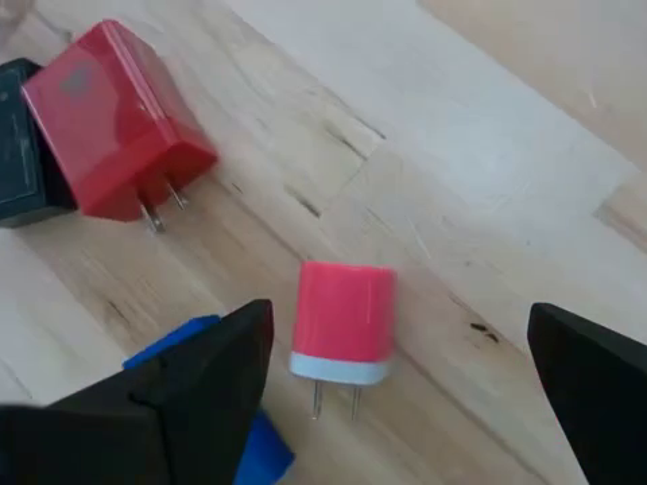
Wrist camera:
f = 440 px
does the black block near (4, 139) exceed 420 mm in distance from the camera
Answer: no
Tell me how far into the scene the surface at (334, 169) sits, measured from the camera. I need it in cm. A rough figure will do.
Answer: 16 cm
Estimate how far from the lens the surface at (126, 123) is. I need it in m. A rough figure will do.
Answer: 0.16 m
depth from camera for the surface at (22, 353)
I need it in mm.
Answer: 197 mm
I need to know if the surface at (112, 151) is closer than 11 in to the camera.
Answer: yes
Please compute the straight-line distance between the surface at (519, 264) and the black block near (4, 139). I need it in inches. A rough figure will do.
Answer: 8 in
